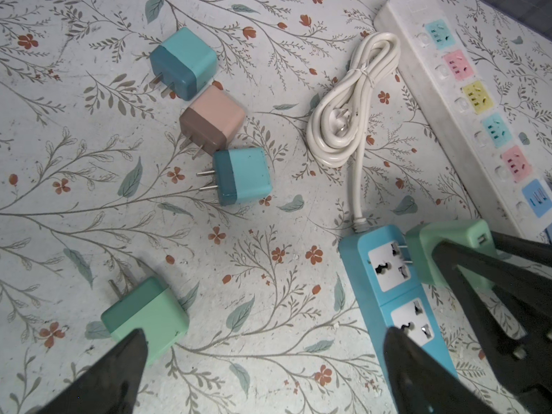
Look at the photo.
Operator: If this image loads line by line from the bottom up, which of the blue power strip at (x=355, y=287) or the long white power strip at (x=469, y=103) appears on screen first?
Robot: The blue power strip
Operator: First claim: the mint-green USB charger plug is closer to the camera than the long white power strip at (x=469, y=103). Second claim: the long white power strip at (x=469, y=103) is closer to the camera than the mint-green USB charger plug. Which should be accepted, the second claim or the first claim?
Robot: The first claim
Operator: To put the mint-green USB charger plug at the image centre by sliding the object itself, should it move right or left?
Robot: Left
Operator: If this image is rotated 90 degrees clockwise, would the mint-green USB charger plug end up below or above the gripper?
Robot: Below
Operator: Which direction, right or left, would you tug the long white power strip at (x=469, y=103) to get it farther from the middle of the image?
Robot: Right
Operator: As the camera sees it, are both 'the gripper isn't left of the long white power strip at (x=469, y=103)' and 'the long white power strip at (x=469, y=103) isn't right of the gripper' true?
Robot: No
